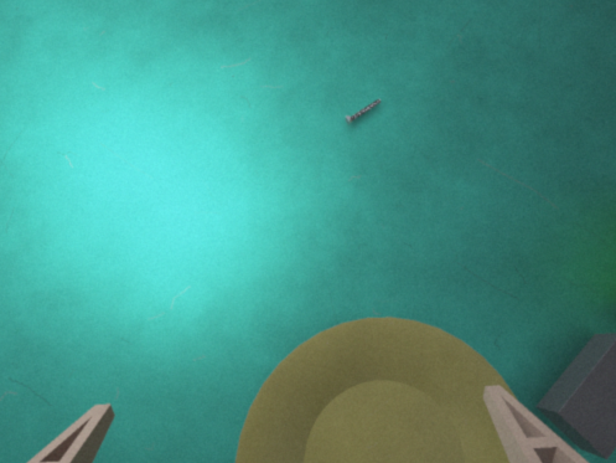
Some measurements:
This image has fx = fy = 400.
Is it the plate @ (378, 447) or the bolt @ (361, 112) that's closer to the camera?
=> The plate.
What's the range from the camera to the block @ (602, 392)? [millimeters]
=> About 189 mm.
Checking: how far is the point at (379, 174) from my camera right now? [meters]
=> About 0.253 m.
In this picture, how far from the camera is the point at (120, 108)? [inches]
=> About 10.8 in.
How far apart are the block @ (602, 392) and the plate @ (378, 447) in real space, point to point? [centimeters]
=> About 11.9 cm.
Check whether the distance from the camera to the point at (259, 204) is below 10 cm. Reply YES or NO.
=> NO.
